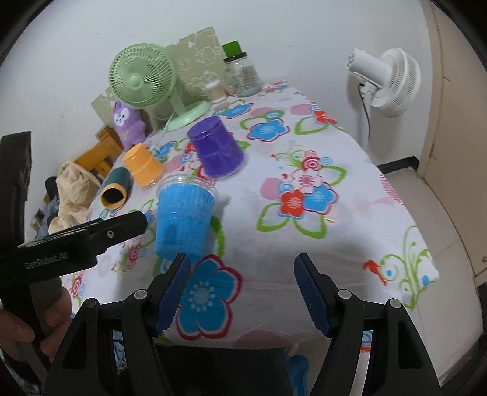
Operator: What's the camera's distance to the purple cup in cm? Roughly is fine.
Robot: Around 25 cm
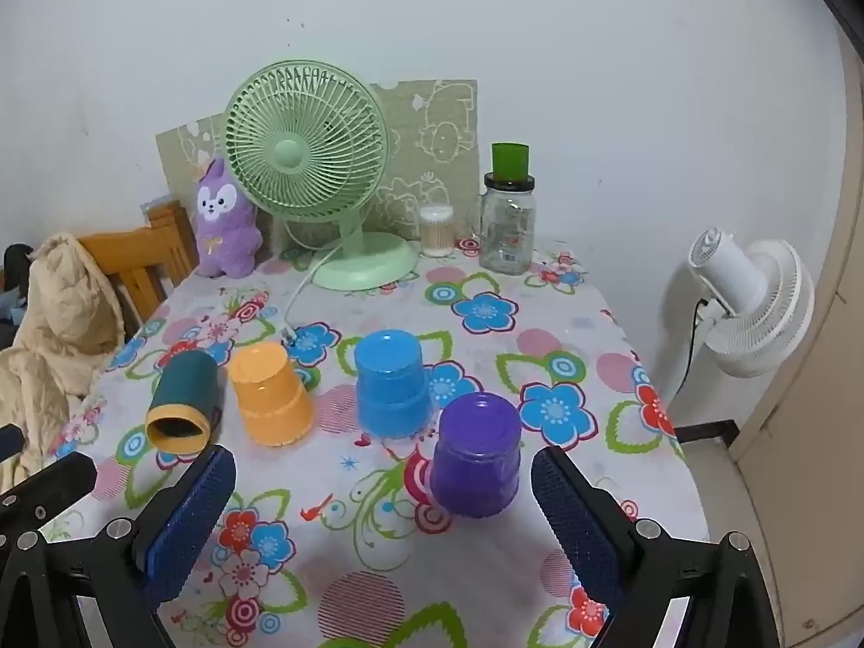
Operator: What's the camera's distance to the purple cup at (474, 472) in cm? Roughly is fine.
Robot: Around 22 cm
